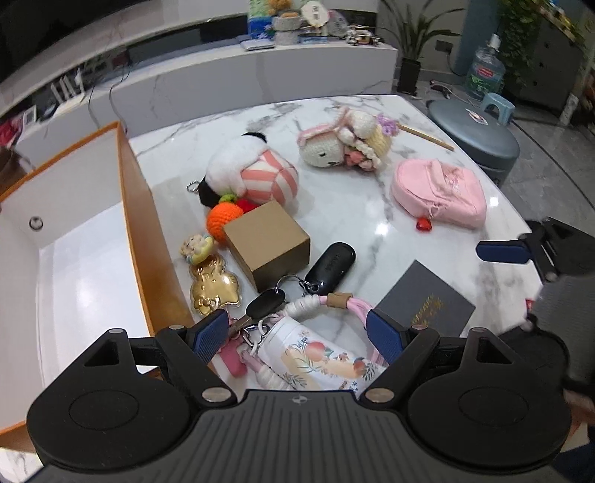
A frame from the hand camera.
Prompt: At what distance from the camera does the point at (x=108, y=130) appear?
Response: The camera is 0.247 m from the point at (x=108, y=130).

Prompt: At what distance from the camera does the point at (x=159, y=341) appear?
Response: The camera is 0.082 m from the point at (x=159, y=341).

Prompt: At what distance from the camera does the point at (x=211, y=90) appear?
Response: The camera is 1.133 m from the point at (x=211, y=90).

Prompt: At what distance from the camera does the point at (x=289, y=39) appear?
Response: The camera is 1.104 m from the point at (x=289, y=39).

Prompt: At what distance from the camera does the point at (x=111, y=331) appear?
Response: The camera is 0.083 m from the point at (x=111, y=331).

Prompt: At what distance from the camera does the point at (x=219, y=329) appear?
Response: The camera is 0.119 m from the point at (x=219, y=329).

